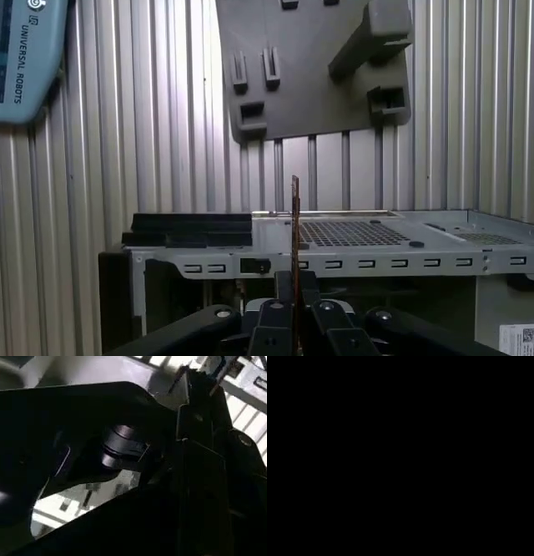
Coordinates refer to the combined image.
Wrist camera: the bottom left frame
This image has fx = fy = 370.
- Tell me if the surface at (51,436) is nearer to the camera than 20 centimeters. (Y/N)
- Y
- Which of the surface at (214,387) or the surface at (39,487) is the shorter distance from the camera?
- the surface at (39,487)
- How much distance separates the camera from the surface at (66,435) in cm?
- roughly 8.9 centimeters
